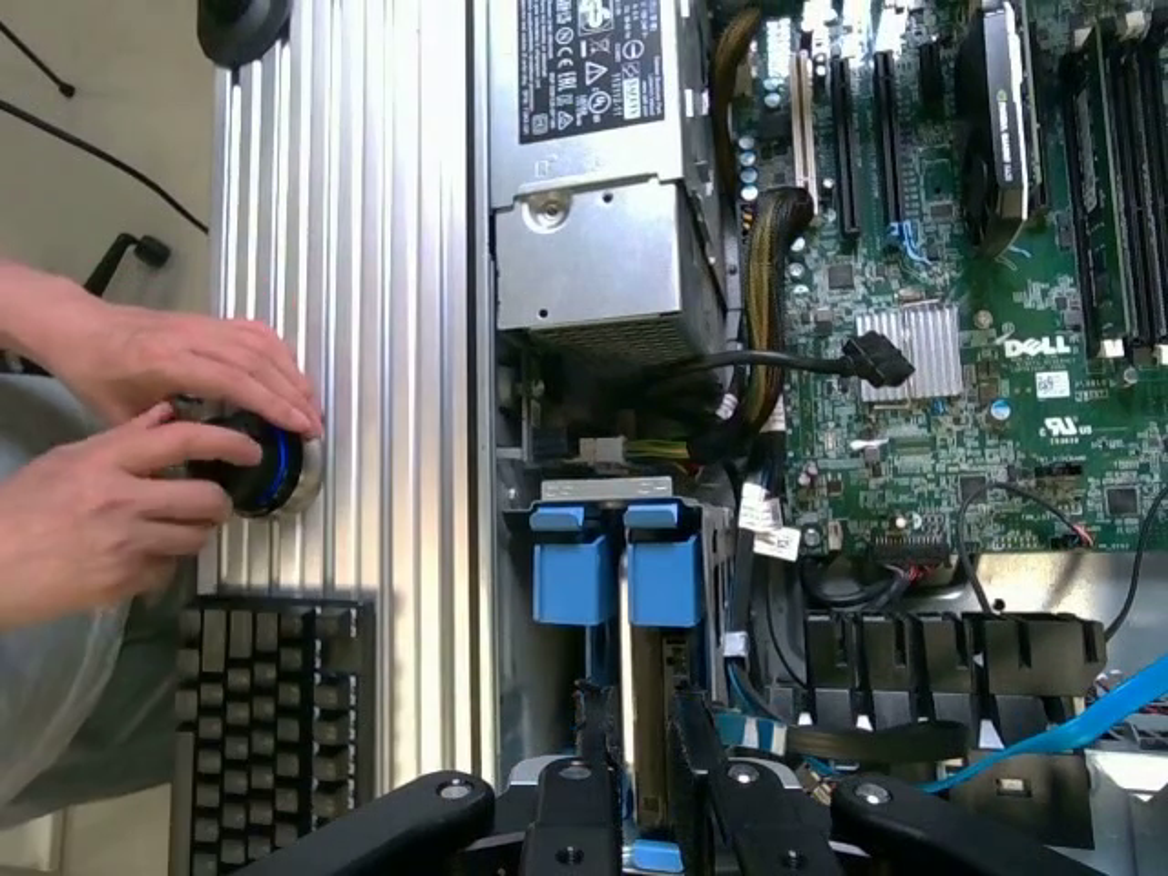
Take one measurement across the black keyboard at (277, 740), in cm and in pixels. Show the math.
Real size ≈ 12.1 cm
Edges: (178, 737), (373, 743)
Size in pixels = √((373 − 178)² + (743 − 737)²) = 195 px
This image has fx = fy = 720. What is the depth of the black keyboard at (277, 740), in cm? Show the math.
Distance from the camera = focal length × real size / size in pixels = 720 × 12.1 / 195 = 44.7 cm
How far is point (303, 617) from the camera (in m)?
0.410
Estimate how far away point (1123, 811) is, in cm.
23.6
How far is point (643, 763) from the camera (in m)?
0.231
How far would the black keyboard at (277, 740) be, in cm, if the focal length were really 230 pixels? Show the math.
Distance from the camera = focal length × real size / size in pixels = 230 × 12.1 / 195 = 14.3 cm
